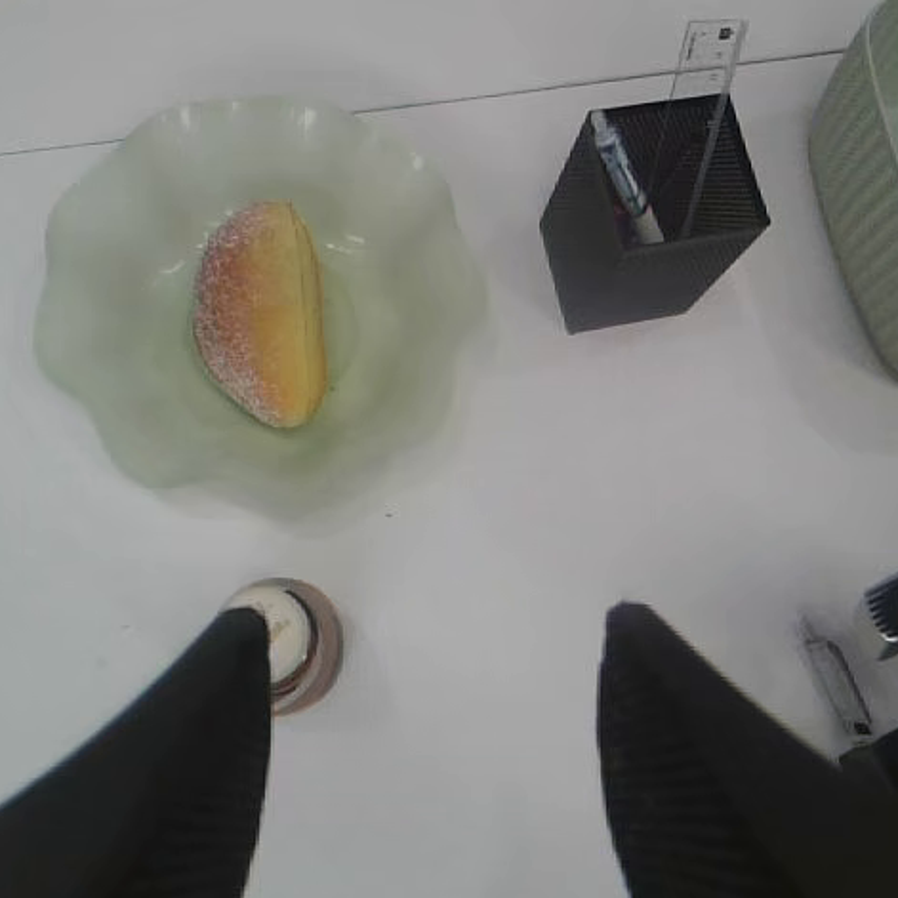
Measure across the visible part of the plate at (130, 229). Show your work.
Actual span ≈ 21.0 cm
Endpoints: (48, 258), (467, 341)
Span in pixels = sqrt((467 - 48)^2 + (341 - 258)^2) = 427 px
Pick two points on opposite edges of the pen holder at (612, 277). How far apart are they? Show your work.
Actual span ≈ 11.9 cm
Endpoints: (544, 236), (755, 183)
Span in pixels = sqrt((755 - 544)^2 + (236 - 183)^2) = 218 px
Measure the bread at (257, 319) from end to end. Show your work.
Actual span ≈ 10.9 cm
Endpoints: (251, 207), (263, 422)
Span in pixels = sqrt((263 - 251)^2 + (422 - 207)^2) = 215 px
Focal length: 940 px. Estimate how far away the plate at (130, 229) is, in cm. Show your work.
Depth = focal length * actual span / span in pixels = 940 * 21.0 / 427 = 46.2 cm
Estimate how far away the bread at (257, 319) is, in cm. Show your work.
Depth = focal length * actual span / span in pixels = 940 * 10.9 / 215 = 47.7 cm
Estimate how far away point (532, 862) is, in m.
0.453
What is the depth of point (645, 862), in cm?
10.1
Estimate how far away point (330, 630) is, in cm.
38.0
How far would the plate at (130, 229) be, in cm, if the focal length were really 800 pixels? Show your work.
Depth = focal length * actual span / span in pixels = 800 * 21.0 / 427 = 39.3 cm
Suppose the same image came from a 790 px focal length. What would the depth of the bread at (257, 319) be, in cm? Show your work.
Depth = focal length * actual span / span in pixels = 790 * 10.9 / 215 = 40.1 cm
